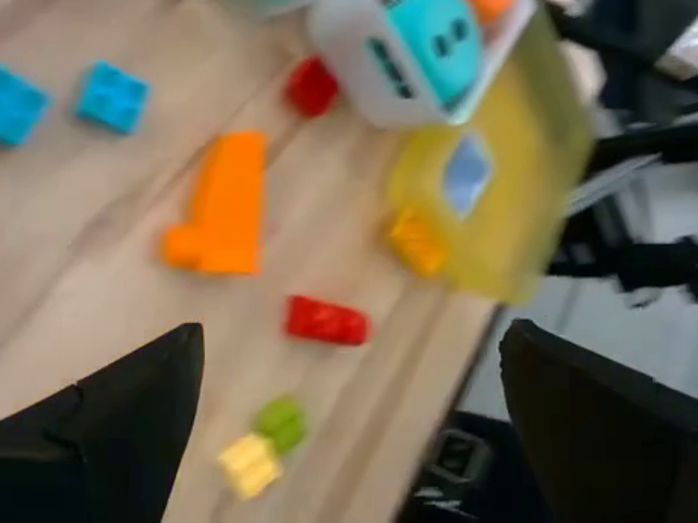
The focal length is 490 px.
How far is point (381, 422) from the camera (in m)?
0.453
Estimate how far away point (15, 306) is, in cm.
26.8
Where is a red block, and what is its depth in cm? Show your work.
Position in the image: (330, 323)
Edges: (289, 313), (368, 329)
Size in pixels = √((368 - 289)² + (329 - 313)²) = 81 px
Physical size ≈ 6.3 cm
Depth = focal length · physical size / size in pixels = 490 · 6.3 / 81 = 38.1 cm
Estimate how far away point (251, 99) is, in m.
0.358
